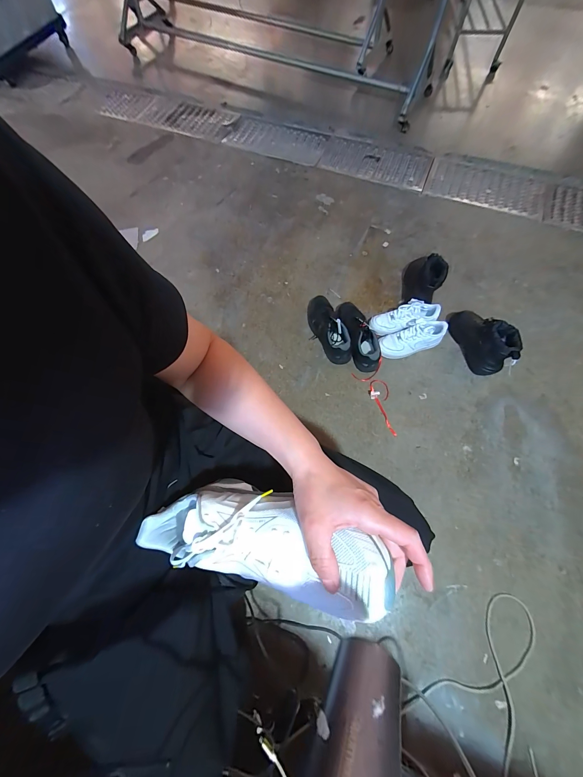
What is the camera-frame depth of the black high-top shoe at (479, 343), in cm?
100.7
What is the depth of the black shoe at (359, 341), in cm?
104.7
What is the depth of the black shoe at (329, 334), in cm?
108.6
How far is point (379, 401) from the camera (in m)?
1.000
